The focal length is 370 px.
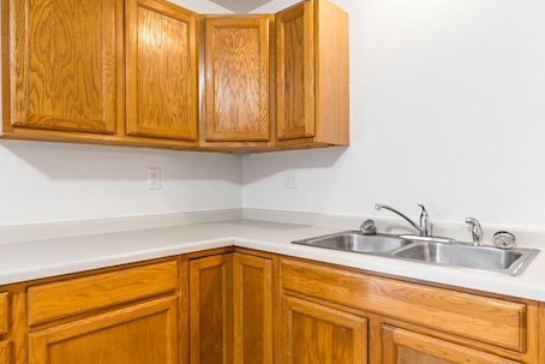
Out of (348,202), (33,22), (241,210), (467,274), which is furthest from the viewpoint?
(241,210)

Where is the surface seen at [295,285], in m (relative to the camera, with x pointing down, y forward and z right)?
(0.44, 1.58, 0.10)

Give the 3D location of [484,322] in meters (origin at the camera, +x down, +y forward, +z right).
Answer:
(0.41, 1.09, 0.62)

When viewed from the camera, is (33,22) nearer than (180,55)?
Yes

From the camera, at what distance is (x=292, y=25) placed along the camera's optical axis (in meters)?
1.96

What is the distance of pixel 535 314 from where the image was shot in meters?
1.01

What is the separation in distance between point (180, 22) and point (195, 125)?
1.78 feet

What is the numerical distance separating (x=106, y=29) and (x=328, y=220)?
1489 millimetres

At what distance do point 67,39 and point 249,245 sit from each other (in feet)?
3.93

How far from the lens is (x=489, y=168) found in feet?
5.29

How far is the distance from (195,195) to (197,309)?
871 mm

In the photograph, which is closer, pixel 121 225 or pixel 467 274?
pixel 467 274

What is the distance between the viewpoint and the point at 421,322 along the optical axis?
122cm

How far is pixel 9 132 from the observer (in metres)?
1.43

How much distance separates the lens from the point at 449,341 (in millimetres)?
1171

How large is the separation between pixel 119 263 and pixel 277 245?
654mm

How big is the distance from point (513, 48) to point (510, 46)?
15 millimetres

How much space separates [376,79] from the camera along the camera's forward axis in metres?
1.97

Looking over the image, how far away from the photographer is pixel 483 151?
163 cm

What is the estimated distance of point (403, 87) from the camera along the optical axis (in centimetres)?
187

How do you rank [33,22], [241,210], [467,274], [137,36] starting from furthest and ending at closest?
1. [241,210]
2. [137,36]
3. [33,22]
4. [467,274]

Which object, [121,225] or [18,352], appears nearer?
[18,352]

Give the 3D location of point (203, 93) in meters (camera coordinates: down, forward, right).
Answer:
(-0.49, 2.04, -0.38)
